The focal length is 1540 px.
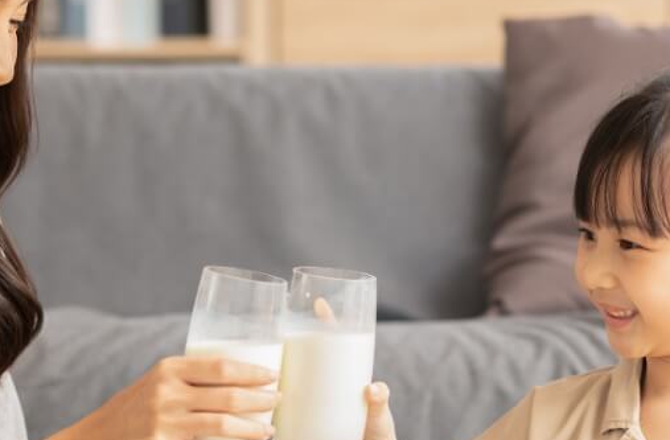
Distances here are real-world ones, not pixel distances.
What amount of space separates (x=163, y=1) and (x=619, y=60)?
1495mm

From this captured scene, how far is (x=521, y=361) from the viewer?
182cm

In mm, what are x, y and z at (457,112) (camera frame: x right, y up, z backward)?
(183, 160, -2308)

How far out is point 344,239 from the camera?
2246mm

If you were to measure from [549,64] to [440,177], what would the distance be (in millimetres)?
228

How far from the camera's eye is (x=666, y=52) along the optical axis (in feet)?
7.31

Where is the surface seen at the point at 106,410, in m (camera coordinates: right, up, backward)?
(-0.15, -0.12, -1.00)

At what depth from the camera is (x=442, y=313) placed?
7.29ft

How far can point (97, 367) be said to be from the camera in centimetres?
182

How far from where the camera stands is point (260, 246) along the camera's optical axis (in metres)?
2.23

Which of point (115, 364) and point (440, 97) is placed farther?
point (440, 97)

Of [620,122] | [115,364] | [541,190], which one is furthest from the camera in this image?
[541,190]

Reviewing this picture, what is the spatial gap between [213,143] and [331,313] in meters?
1.26

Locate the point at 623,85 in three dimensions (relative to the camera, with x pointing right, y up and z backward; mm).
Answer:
(405, 190, -2184)

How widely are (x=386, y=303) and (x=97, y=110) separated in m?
0.51

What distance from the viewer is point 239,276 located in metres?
0.98

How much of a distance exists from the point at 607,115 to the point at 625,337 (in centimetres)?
18

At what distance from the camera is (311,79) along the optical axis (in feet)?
7.65

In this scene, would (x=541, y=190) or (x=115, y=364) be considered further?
(x=541, y=190)

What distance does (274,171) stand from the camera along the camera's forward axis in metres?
2.26

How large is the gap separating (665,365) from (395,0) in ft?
7.07

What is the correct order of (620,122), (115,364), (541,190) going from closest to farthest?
(620,122)
(115,364)
(541,190)

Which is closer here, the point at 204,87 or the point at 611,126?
the point at 611,126
